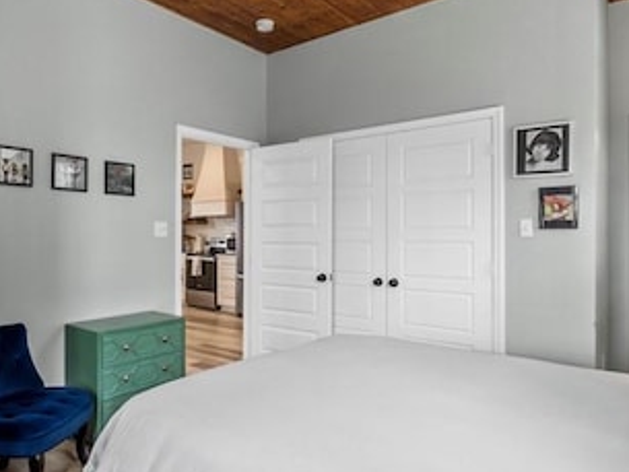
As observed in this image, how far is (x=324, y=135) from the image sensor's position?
416 centimetres

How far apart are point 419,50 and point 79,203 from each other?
8.30 ft

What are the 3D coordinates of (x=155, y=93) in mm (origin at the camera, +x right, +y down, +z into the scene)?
(-1140, -1009, 3591)

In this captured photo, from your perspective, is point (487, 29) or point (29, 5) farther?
point (487, 29)

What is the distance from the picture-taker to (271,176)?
4.40m

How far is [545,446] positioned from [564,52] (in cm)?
264

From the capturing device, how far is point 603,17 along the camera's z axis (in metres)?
3.46

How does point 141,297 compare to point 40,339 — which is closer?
point 40,339

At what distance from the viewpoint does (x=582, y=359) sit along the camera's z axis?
313cm

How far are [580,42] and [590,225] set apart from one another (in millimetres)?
1067

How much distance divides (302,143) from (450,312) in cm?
173

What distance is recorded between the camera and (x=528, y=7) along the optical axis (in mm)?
3311

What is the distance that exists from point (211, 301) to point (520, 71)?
229 inches

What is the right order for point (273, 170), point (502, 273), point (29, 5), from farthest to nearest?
point (273, 170) > point (502, 273) > point (29, 5)

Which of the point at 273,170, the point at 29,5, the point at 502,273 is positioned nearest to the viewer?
the point at 29,5

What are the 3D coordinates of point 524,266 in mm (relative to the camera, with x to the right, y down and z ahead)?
(1271, 186, 3312)

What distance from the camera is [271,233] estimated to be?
438cm

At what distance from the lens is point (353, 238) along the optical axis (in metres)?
3.93

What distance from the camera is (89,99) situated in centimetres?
316

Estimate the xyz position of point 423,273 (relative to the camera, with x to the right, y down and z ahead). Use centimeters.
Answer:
(72, 25, 362)

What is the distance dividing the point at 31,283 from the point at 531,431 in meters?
2.62

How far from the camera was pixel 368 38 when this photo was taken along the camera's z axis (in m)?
3.98

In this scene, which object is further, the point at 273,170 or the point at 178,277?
the point at 273,170
